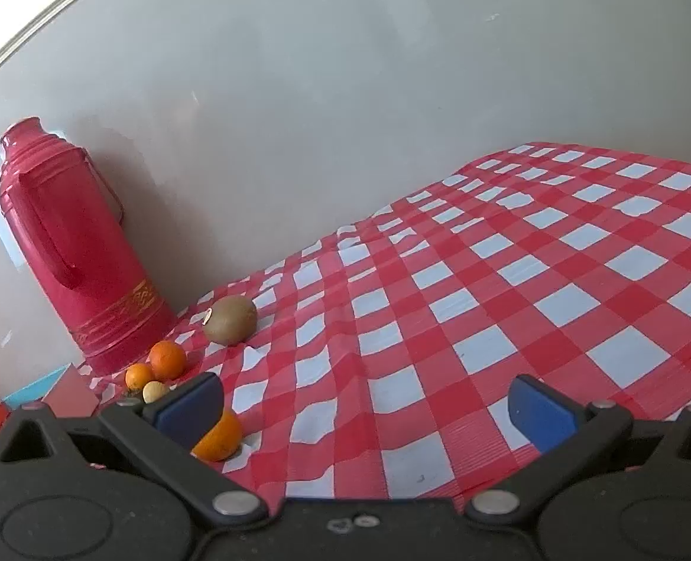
What's the spatial distance between the point at (x=70, y=204) and the point at (x=668, y=411)? (in inches) Digits only.
23.5
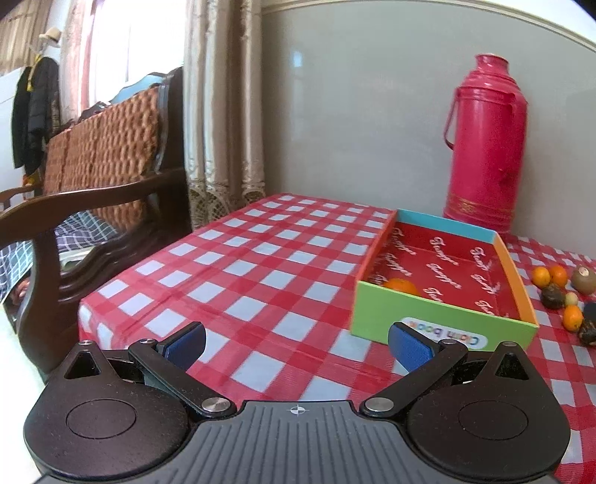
What's the spatial distance between the point at (x=396, y=193) and the point at (x=343, y=34)? (in inches) Digits only.
16.4
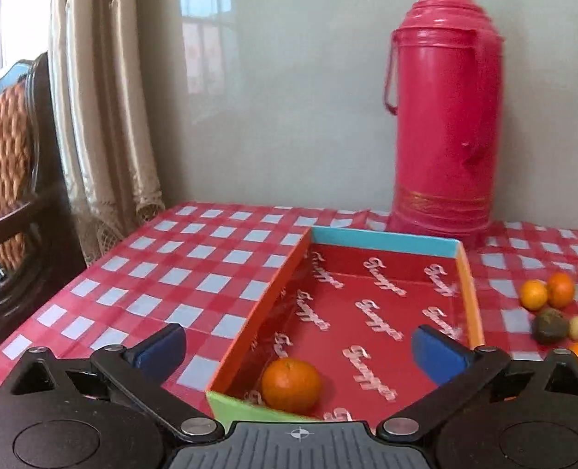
What's the spatial distance between the point at (x=192, y=215) and the point at (x=93, y=112)? (in inches) Digits only.
10.8
